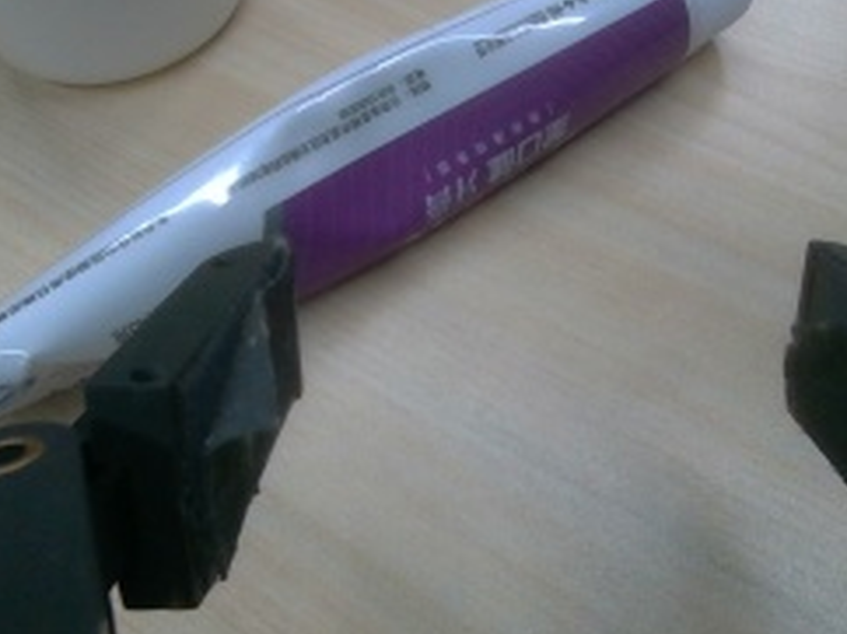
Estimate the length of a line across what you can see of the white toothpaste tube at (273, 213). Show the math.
Actual size ≈ 3.3 cm
Opposite edges: (231, 138), (316, 287)
Apparent size = √((316 − 231)² + (287 − 138)²) = 172 px
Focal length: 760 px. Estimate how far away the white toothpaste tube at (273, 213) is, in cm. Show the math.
Depth = focal length × actual size ÷ apparent size = 760 × 3.3 ÷ 172 = 14.6 cm
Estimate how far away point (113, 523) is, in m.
0.07
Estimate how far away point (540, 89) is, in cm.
15.8
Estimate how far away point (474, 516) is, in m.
0.13
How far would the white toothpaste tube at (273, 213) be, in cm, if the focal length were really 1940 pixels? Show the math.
Depth = focal length × actual size ÷ apparent size = 1940 × 3.3 ÷ 172 = 37.2 cm
